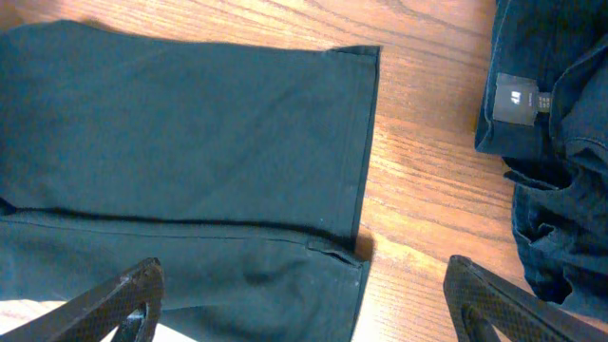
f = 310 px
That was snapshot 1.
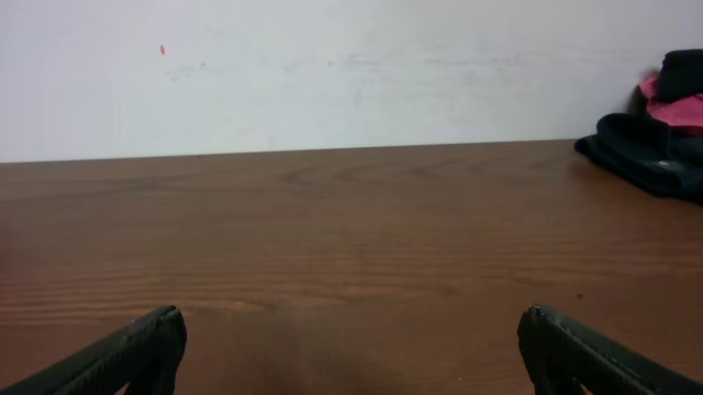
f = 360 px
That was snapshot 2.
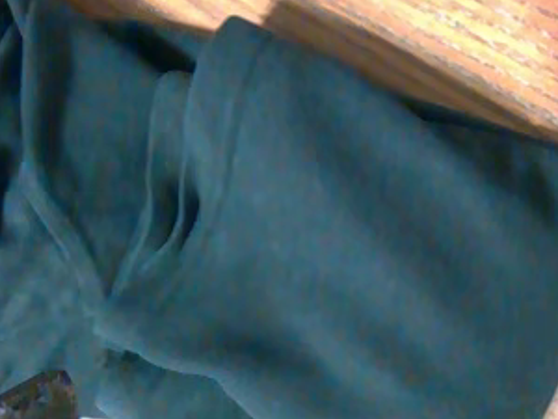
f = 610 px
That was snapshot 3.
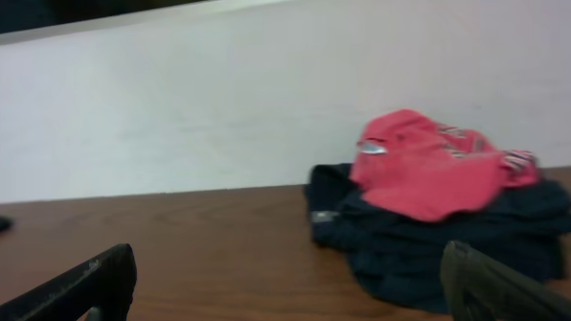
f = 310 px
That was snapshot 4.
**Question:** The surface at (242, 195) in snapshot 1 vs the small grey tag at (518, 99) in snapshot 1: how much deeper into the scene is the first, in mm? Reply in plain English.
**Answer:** The depth gap between the small grey tag at (518, 99) in snapshot 1 and the farther surface at (242, 195) in snapshot 1 is 70 millimeters.

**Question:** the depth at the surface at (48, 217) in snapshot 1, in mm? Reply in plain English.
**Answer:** The distance between the lens and the surface at (48, 217) in snapshot 1 is 329 millimeters.

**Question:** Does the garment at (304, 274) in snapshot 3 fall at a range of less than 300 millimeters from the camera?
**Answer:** Yes.

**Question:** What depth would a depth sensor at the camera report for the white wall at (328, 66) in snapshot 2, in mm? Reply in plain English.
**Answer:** The depth at the white wall at (328, 66) in snapshot 2 is 555 millimeters.

